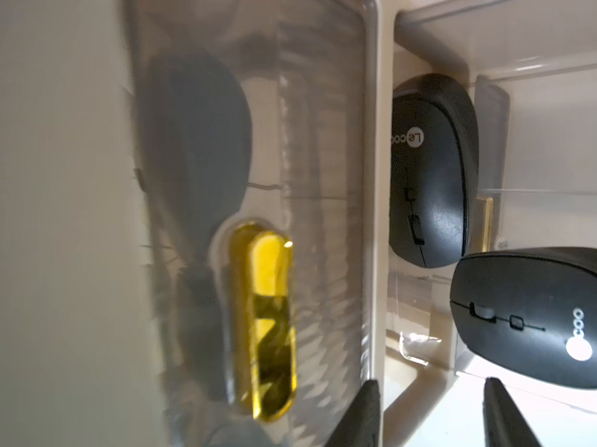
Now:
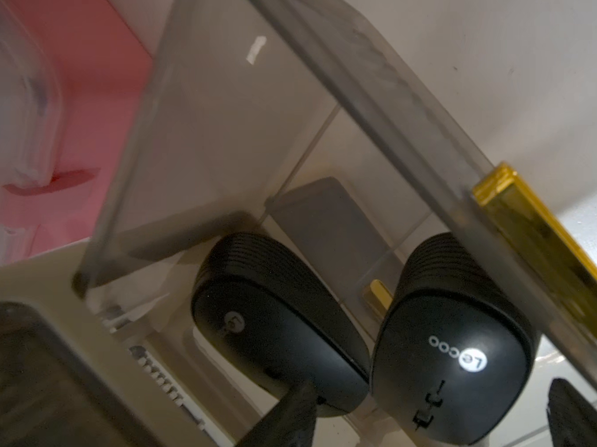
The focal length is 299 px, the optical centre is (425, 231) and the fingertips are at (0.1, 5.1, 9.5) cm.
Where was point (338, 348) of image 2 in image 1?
[466, 225]
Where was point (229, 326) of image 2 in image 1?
[408, 137]
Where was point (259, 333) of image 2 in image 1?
[425, 159]
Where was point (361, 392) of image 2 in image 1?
[448, 261]
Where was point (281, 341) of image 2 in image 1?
[432, 179]
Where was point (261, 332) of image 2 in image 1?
[426, 160]
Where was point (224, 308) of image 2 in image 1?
[416, 122]
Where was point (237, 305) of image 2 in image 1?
[427, 128]
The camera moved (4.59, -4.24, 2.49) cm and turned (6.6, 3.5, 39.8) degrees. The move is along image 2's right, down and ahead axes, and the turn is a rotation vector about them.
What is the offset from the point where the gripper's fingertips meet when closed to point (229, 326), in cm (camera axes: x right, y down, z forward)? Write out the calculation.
Same point in image 1: (408, 137)
Lens distortion: small
Corrected for the turn = (408, 137) rotated by (-6.6, -3.5, -39.8) degrees = (347, 208)
Shift in x = 347 − 229 = 118 px
Pixels from centre = 347 − 425 = -78 px
Depth = (focal length × move right − pixels from centre × move ahead) / shift = (299 × 4.59 − (-78) × 2.49) / 118 = (1372.41 − (-194.22)) / 118 = 1566.63 / 118 = 13.3 cm
Right of the camera ≈ -8.8 cm
Down from the camera ≈ 3.9 cm
Offset = (right, down, depth) − fingertips = (-8.8, 3.9, 13.3) − (0.1, 5.1, 9.5) = (-8.9, -1.2, 3.8) cm
Would closing now pinch that exact spot? no
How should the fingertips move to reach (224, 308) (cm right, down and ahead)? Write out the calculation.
Same point in image 1: (416, 122)
Lens distortion: small
Corrected for the turn = (416, 122) rotated by (-6.6, -3.5, -39.8) degrees = (344, 192)
Shift in x = 344 − 224 = 120 px
Pixels from centre = 344 − 425 = -81 px
Depth = (focal length × move right − pixels from centre × move ahead) / shift = (299 × 4.59 − (-81) × 2.49) / 120 = (1372.41 − (-201.69)) / 120 = 1574.1 / 120 = 13.1 cm
Right of the camera ≈ -8.9 cm
Down from the camera ≈ 3.2 cm
Offset = (right, down, depth) − fingertips = (-8.9, 3.2, 13.1) − (0.1, 5.1, 9.5) = (-9.0, -1.9, 3.6) cm
Would closing now pinch that exact spot? no
